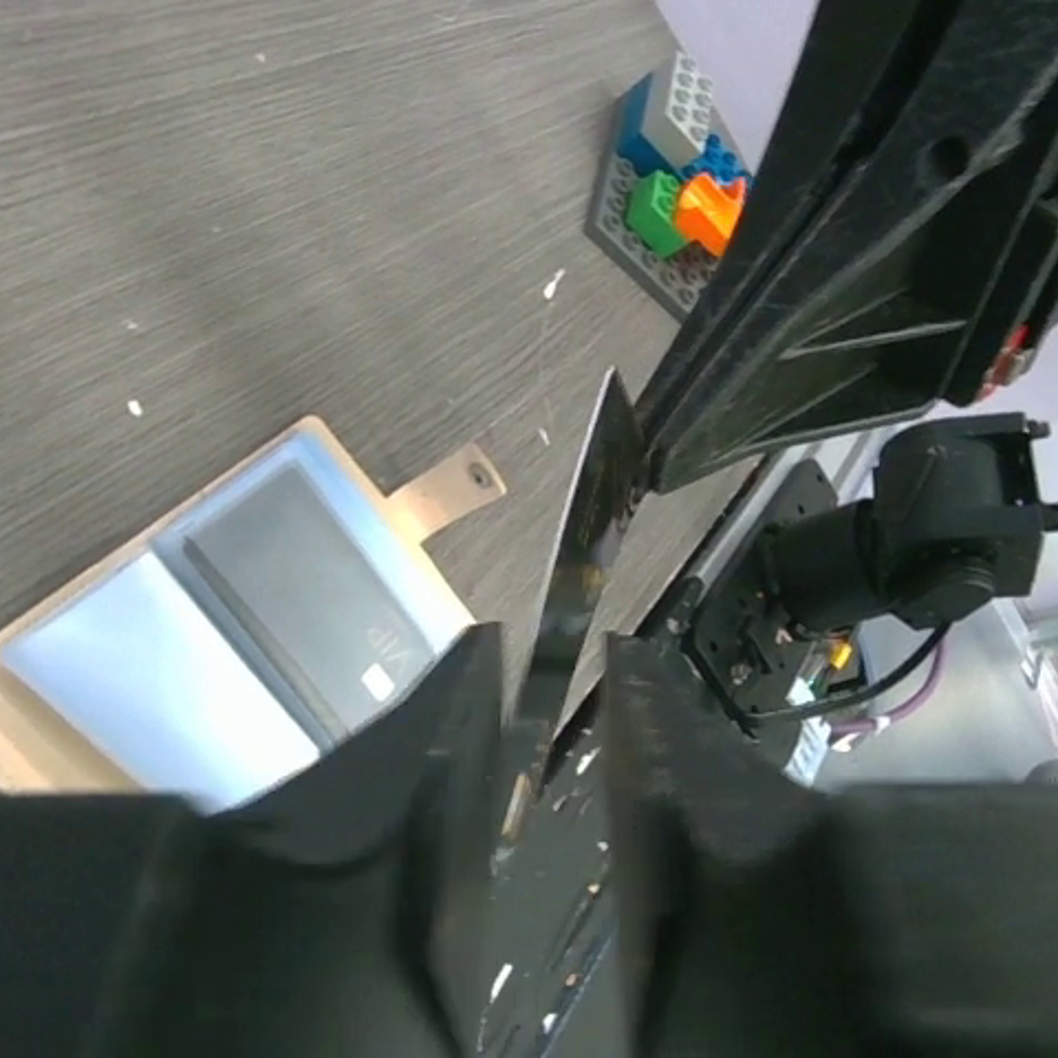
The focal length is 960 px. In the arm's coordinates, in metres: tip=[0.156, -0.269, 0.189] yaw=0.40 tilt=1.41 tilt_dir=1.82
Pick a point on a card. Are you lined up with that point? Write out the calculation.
Card: at (585, 554)
Spot straight below the gripper: (117, 806)
Offset right in the image ≈ 0.003 m
Offset up in the image ≈ 0.016 m
Image right, in the arm's axes = (cos(yaw), sin(yaw)) = (cos(0.40), sin(0.40)) = (0.921, 0.389)
Image up, in the arm's axes = (-sin(yaw), cos(yaw)) = (-0.389, 0.921)
Move = offset right × image right + offset up × image up = 0.003 × (0.921, 0.389) + 0.016 × (-0.389, 0.921) = (-0.003, 0.016) m
New position = tip + move = (0.156, -0.269) + (-0.003, 0.016) = (0.153, -0.253) m
Distance to move = √((-0.003)² + 0.016²) = 0.016 m
Lined up (within 0.02 m)? 0.016 < 0.02, so yes
